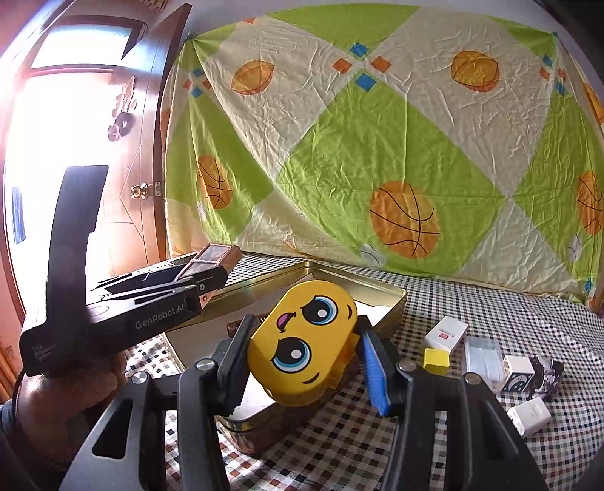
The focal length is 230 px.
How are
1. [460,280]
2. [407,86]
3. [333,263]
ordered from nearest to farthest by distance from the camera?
[407,86]
[460,280]
[333,263]

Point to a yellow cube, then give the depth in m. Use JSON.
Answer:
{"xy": [436, 359], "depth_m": 0.203}

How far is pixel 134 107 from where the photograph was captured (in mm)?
639

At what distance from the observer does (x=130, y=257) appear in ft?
2.874

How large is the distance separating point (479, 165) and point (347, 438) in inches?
19.92

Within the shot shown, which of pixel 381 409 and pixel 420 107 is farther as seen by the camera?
pixel 420 107

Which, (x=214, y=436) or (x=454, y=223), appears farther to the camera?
(x=454, y=223)

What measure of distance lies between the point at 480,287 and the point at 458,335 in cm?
27.4

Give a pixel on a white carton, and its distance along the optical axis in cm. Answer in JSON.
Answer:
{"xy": [446, 334], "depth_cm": 23.9}

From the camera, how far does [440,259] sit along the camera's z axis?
0.435 m

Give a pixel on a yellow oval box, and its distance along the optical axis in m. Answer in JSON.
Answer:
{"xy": [302, 348], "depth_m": 0.094}

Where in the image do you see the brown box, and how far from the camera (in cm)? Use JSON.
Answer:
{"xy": [217, 255], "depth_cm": 21.2}

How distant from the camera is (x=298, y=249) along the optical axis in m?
0.596

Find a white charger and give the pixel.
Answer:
(529, 416)

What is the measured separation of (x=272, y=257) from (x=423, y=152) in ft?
1.488

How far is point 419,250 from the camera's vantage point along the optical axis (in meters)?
0.447

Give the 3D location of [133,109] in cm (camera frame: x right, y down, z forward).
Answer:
(-75.9, -66.4, 64.6)

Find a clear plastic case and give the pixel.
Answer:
(483, 355)

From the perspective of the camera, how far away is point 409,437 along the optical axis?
0.043 m

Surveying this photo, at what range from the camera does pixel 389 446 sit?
0.134m

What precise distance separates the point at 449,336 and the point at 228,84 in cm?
76.6

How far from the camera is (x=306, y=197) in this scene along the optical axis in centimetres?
52.6

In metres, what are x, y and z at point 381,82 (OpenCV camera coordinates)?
(0.166, -0.382, 0.372)
